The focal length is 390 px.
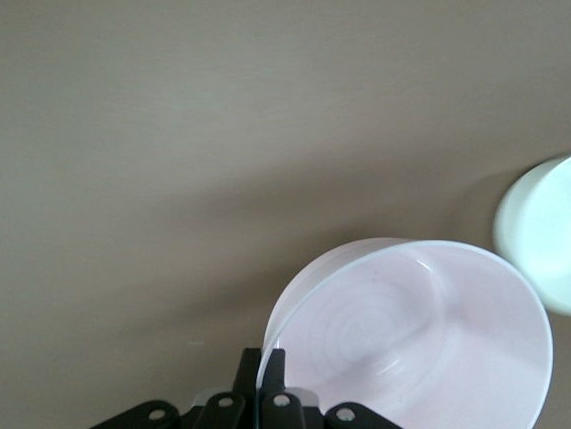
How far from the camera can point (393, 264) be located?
18.2 centimetres

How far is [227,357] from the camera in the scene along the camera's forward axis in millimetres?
321

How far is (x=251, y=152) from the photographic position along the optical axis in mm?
291

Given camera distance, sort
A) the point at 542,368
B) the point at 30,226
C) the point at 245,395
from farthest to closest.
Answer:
1. the point at 30,226
2. the point at 542,368
3. the point at 245,395

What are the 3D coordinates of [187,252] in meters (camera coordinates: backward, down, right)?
(-0.303, 0.030, -0.077)

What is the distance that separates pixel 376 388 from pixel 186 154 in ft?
0.664

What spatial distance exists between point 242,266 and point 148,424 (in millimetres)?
205

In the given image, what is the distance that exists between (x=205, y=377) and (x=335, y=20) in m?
0.297

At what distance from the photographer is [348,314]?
0.616 ft

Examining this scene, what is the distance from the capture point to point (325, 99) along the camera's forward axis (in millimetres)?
286

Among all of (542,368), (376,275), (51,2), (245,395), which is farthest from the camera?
(51,2)

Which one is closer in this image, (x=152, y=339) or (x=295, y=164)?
(x=295, y=164)

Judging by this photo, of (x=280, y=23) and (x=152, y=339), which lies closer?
(x=280, y=23)

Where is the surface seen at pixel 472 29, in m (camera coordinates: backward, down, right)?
(-0.281, -0.133, 0.135)

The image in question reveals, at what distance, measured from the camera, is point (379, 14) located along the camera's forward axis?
0.277 meters

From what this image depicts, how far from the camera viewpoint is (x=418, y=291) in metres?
0.187

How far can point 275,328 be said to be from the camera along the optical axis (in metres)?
0.144

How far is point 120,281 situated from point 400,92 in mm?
258

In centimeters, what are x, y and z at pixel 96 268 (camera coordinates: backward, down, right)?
(-30.2, 4.2, -14.7)

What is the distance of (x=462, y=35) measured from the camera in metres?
0.282

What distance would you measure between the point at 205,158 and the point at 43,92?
4.76 inches

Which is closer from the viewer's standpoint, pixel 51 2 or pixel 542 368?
pixel 542 368

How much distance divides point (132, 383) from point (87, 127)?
20.9 cm
